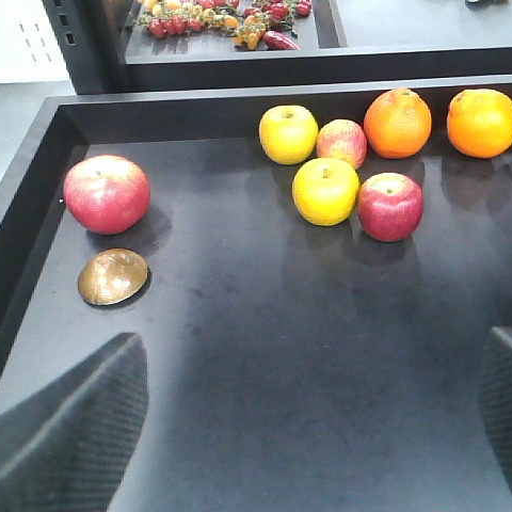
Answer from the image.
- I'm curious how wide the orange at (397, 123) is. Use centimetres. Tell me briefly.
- Around 8.6 cm, I'd say.
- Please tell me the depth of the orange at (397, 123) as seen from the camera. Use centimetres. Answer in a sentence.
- It's about 69.4 cm away.
